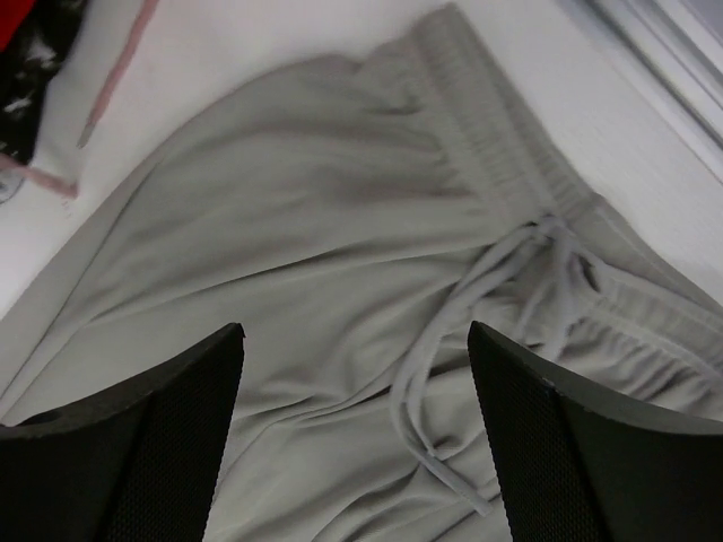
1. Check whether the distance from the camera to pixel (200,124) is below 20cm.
no
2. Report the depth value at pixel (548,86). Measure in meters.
0.243m
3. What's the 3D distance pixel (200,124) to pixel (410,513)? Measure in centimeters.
28.3cm
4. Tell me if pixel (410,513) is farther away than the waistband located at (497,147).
yes
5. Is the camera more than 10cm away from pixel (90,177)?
yes
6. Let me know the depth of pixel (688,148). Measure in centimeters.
24.1cm
